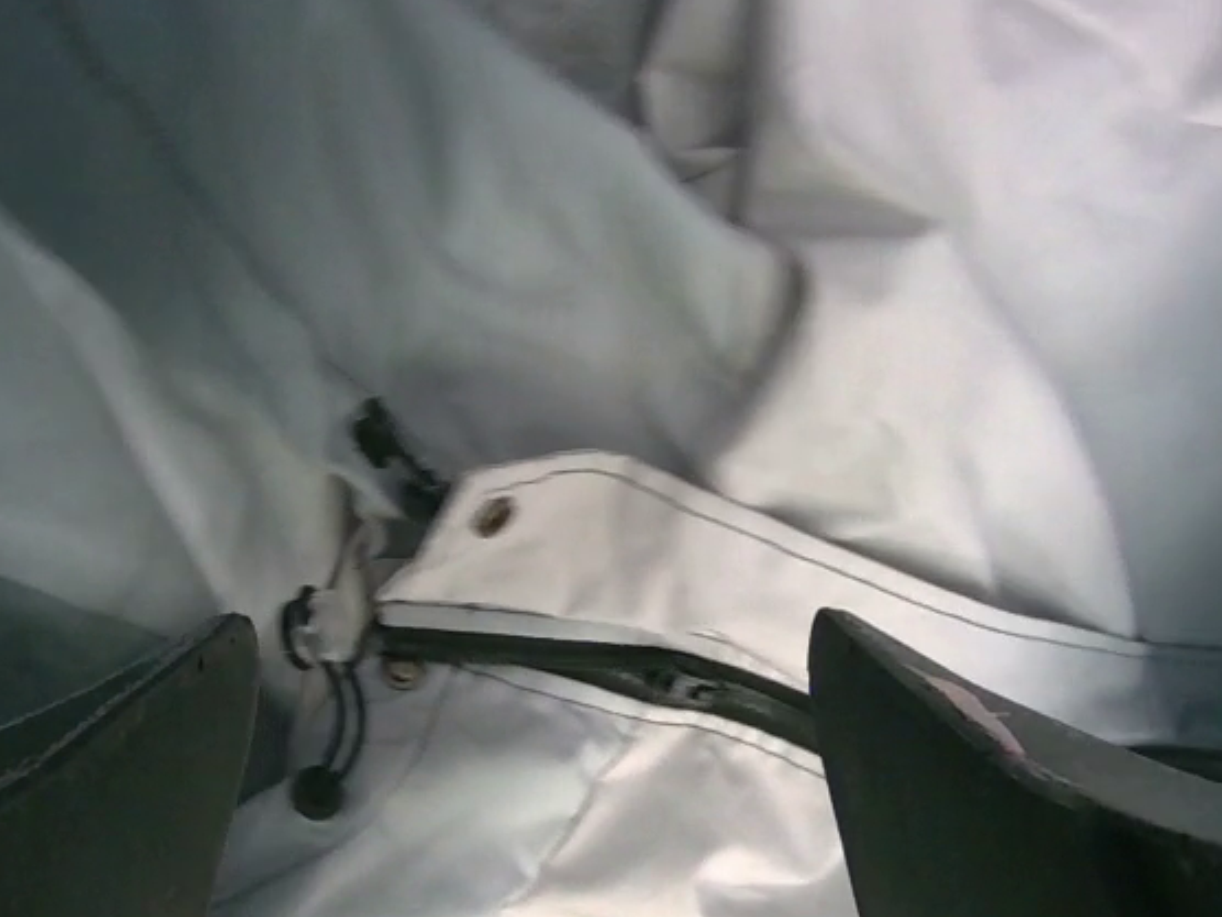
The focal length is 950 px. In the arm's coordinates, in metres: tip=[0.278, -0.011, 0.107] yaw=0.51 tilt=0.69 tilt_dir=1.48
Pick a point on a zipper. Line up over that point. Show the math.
Zipper: pixel (651, 676)
Where the gripper would land: (381, 489)
Gap right in the image ≈ 0.069 m
Gap up in the image ≈ -0.061 m
Image right, in the arm's axes = (cos(yaw), sin(yaw)) = (cos(0.51), sin(0.51)) = (0.873, 0.488)
Image up, in the arm's axes = (-sin(yaw), cos(yaw)) = (-0.488, 0.873)
Move = gap right × image right + gap up × image up = 0.069 × (0.873, 0.488) + (-0.061) × (-0.488, 0.873) = (0.090, -0.020) m
Target = tip + move = (0.278, -0.011) + (0.090, -0.020) = (0.368, -0.031) m
Length of the move = √(0.090² + (-0.020)²) = 0.092 m
Lined up before the move (within 0.02 m)? 0.092 ≥ 0.02, so no
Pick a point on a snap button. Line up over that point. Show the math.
Snap button: pixel (491, 515)
Where the gripper would land: (381, 489)
Gap right in the image ≈ 0.024 m
Gap up in the image ≈ -0.008 m
Image right, in the arm's axes = (cos(yaw), sin(yaw)) = (cos(0.51), sin(0.51)) = (0.873, 0.488)
Image up, in the arm's axes = (-sin(yaw), cos(yaw)) = (-0.488, 0.873)
Move = gap right × image right + gap up × image up = 0.024 × (0.873, 0.488) + (-0.008) × (-0.488, 0.873) = (0.025, 0.005) m
Target = tip + move = (0.278, -0.011) + (0.025, 0.005) = (0.303, -0.006) m
Length of the move = √(0.025² + 0.005²) = 0.025 m
Lined up before the move (within 0.02 m)? 0.025 ≥ 0.02, so no
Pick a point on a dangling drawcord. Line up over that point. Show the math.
Dangling drawcord: pixel (317, 797)
Where the gripper would land: (381, 489)
Gap right in the image ≈ -0.022 m
Gap up in the image ≈ -0.075 m
Image right, in the arm's axes = (cos(yaw), sin(yaw)) = (cos(0.51), sin(0.51)) = (0.873, 0.488)
Image up, in the arm's axes = (-sin(yaw), cos(yaw)) = (-0.488, 0.873)
Move = gap right × image right + gap up × image up = -0.022 × (0.873, 0.488) + (-0.075) × (-0.488, 0.873) = (0.017, -0.076) m
Target = tip + move = (0.278, -0.011) + (0.017, -0.076) = (0.295, -0.087) m
Length of the move = √(0.017² + (-0.076)²) = 0.078 m
Lined up before the move (within 0.02 m)? 0.078 ≥ 0.02, so no
